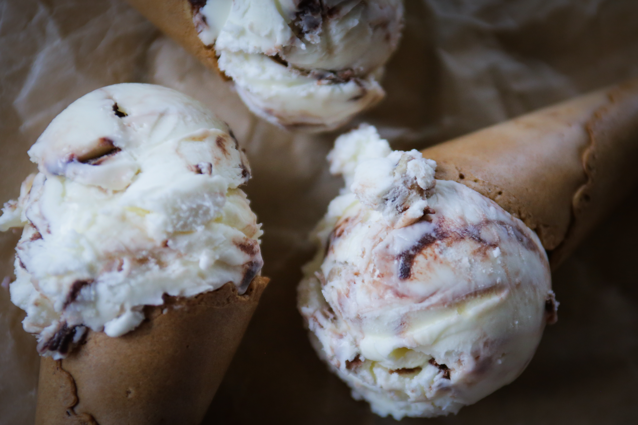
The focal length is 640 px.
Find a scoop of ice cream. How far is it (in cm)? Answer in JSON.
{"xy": [421, 284], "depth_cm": 14.9}
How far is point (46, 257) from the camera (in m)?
0.140
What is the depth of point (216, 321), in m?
0.153
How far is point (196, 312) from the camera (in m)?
0.147
